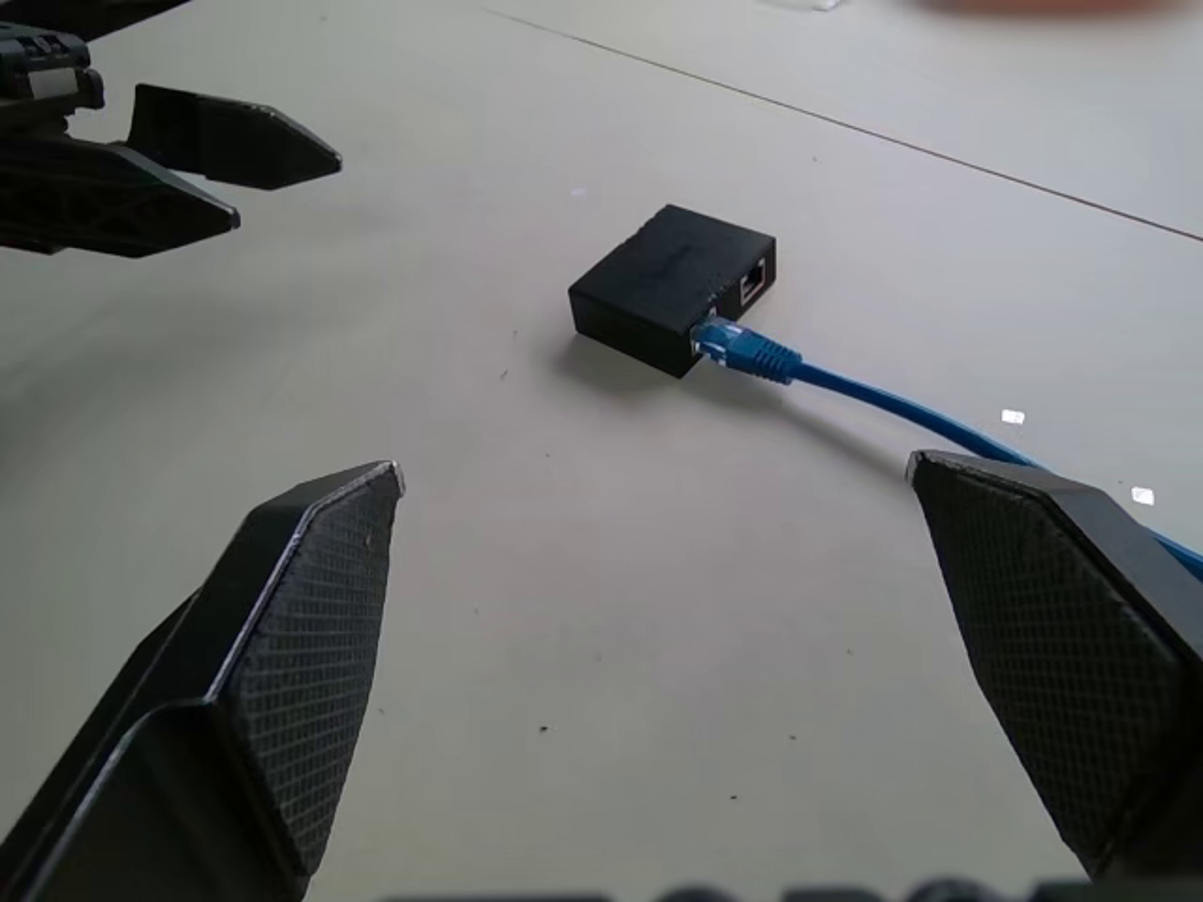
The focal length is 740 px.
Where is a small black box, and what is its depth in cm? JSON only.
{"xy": [690, 267], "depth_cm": 24.6}
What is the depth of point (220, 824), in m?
0.061
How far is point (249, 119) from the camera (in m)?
0.263
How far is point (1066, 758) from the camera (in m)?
0.068
